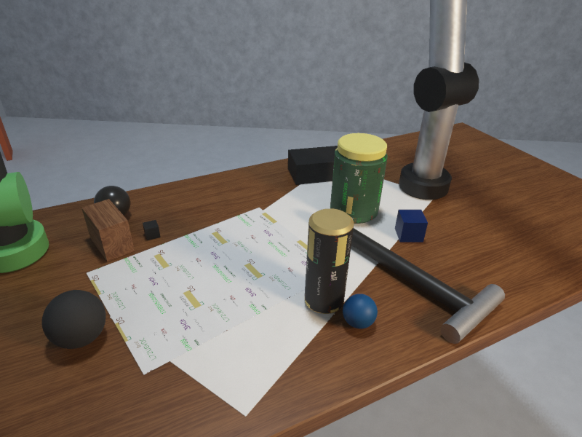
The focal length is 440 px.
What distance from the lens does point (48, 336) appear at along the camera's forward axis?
483 millimetres

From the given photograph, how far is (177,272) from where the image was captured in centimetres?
62.6

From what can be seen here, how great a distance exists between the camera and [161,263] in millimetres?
642

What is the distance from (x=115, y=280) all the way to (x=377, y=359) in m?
0.369

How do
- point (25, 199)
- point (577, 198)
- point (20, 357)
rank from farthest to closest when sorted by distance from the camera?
point (577, 198) > point (25, 199) > point (20, 357)

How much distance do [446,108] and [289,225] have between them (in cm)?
32.6

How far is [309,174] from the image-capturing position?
2.744 ft

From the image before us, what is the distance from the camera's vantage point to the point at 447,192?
815 mm

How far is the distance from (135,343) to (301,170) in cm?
44.1

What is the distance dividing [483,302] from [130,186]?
8.066ft

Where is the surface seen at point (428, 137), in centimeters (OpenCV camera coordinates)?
(24.1, -14.2, 76.2)

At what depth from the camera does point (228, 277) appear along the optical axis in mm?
619

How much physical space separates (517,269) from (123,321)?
0.561 m

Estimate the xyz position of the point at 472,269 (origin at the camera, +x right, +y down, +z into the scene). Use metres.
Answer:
(0.270, 0.076, 0.648)

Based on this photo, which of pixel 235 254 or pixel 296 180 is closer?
pixel 235 254

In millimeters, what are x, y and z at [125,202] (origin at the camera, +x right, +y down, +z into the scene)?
(-271, -27, 713)

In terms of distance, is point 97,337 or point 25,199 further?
point 25,199

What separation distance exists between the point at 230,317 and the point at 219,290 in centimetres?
5.2

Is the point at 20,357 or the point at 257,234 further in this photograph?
the point at 257,234

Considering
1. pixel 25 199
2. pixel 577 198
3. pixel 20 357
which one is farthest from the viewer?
pixel 577 198

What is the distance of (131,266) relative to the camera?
24.96 inches

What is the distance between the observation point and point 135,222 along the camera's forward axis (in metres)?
0.728

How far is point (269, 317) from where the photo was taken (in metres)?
0.559
